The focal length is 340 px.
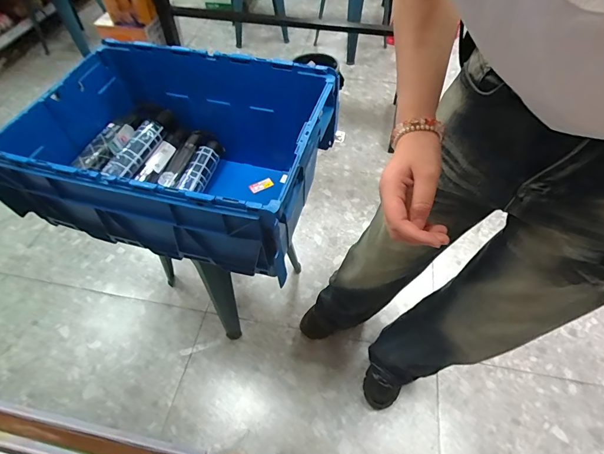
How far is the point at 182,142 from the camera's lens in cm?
91.6

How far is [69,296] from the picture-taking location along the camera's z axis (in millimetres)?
1155

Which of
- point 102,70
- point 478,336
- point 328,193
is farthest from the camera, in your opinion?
point 328,193

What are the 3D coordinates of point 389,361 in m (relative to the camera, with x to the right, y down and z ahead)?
(0.231, 0.356, 0.898)

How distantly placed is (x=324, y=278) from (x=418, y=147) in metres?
0.955

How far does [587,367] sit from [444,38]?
123.0cm

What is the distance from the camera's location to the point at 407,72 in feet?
1.253

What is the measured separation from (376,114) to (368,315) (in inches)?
49.80

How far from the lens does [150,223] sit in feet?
1.951

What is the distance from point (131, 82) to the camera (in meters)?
0.874

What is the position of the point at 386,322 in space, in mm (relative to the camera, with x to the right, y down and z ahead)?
(289, 327, 1162)

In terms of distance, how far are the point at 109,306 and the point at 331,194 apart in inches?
37.92

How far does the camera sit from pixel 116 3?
5.054ft

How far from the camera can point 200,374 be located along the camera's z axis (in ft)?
3.484

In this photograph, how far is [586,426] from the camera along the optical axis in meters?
0.995

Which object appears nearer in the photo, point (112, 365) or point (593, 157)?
point (593, 157)

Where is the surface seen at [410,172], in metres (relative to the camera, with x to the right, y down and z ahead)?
(0.108, -0.054, 0.339)

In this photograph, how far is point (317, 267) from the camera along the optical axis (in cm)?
128.9

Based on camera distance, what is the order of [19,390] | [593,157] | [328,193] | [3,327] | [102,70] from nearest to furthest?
1. [593,157]
2. [102,70]
3. [19,390]
4. [3,327]
5. [328,193]

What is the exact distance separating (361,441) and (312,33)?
7.729 ft

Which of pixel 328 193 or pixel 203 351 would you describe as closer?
pixel 203 351

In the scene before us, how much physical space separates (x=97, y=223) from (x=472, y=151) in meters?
0.655
